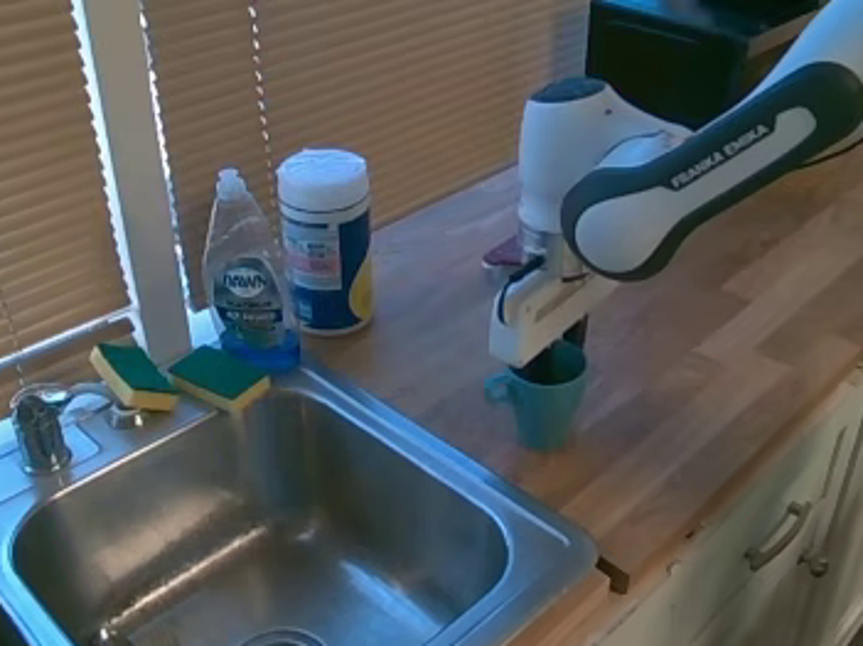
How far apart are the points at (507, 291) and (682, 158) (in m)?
0.226
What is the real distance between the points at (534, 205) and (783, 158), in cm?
25.6
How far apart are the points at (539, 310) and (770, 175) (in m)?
0.281
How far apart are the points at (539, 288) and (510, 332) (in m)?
0.050
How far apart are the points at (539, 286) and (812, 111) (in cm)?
31.1
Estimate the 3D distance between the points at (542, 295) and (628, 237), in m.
0.166
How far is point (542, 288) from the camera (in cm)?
94.0
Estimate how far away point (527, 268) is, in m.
0.936
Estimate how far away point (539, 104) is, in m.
0.885
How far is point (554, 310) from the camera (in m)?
0.972
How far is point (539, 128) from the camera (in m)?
0.888
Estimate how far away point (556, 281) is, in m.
0.957
